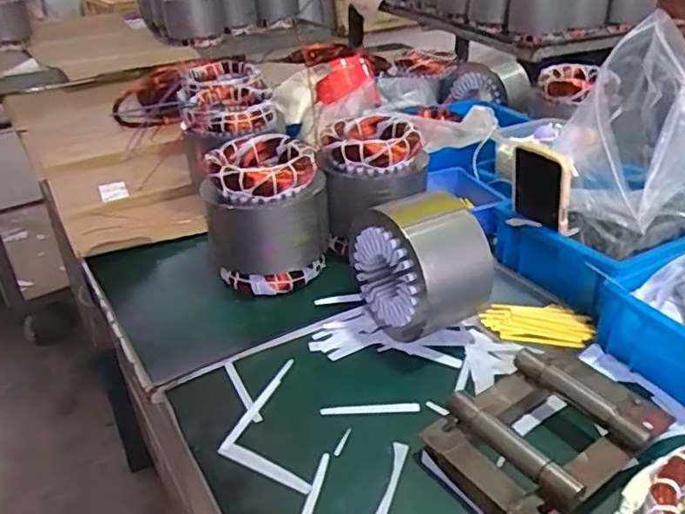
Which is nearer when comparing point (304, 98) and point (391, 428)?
point (391, 428)

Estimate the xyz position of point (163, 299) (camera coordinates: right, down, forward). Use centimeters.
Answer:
(-22.9, 5.5, 77.9)

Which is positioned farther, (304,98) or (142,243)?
(304,98)

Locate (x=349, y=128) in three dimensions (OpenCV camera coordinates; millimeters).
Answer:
(10, -181, 851)

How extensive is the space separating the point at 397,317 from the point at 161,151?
730 millimetres

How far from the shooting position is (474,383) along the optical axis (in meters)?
0.641

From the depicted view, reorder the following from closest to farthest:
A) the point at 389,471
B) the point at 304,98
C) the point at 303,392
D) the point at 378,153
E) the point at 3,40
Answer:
the point at 389,471, the point at 303,392, the point at 378,153, the point at 304,98, the point at 3,40

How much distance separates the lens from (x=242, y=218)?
70.0 centimetres

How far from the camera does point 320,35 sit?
201.2 cm

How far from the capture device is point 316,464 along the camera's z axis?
55.3 cm

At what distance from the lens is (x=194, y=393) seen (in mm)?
645

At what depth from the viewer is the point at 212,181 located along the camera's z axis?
2.385ft

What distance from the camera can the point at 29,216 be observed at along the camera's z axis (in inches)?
87.04

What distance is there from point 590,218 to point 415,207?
0.241m

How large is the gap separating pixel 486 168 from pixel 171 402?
0.595 metres

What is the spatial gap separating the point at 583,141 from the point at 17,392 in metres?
1.661

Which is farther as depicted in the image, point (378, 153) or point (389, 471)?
point (378, 153)

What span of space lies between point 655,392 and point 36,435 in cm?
155.3

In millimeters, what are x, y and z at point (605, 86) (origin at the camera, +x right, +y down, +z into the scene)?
(330, -214, 752)

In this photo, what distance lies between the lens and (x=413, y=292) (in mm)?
626

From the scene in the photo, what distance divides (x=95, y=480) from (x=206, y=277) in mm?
998

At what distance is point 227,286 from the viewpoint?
0.778 meters

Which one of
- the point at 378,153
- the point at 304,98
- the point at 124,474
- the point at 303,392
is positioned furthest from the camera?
the point at 124,474
